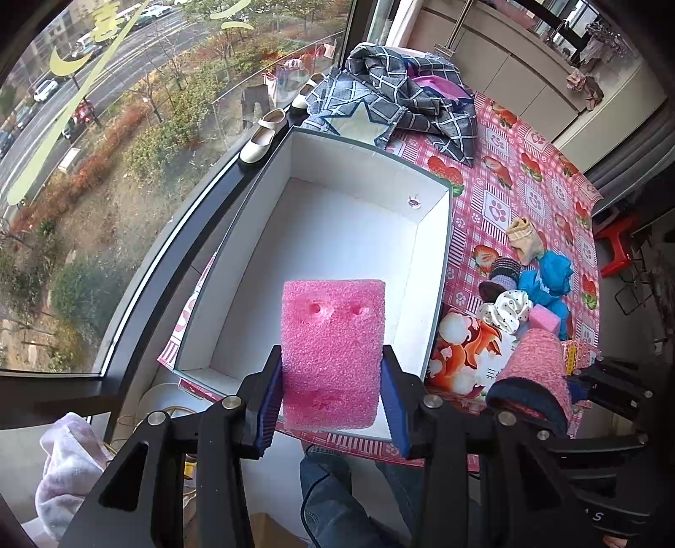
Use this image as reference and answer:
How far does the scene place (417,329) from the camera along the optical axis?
248mm

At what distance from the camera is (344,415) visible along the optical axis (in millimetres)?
107

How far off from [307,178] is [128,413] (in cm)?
86.5

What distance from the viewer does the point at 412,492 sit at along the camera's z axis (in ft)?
1.289

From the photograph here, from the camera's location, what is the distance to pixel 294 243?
31.7 cm

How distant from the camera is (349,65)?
1.196 ft

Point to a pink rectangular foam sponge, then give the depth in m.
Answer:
[333, 354], 0.106 m

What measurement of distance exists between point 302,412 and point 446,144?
1.635 ft

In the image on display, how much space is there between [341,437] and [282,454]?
606mm

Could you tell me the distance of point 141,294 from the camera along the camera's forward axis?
59.9 cm

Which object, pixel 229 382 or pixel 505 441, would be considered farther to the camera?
pixel 229 382

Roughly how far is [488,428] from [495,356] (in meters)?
0.240

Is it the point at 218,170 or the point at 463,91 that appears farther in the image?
the point at 218,170

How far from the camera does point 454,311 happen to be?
0.263 meters

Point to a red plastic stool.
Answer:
(620, 245)

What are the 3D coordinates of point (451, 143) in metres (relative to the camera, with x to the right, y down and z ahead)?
(0.234, -0.280, 0.408)

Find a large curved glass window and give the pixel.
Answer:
[126, 168]

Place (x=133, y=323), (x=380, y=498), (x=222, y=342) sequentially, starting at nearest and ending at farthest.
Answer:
(x=222, y=342)
(x=133, y=323)
(x=380, y=498)

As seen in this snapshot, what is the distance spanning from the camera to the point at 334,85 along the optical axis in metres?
0.387

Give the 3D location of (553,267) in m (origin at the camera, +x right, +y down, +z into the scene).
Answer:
(0.392, -0.036, 0.332)

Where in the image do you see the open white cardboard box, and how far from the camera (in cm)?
(439, 269), 24.2 cm
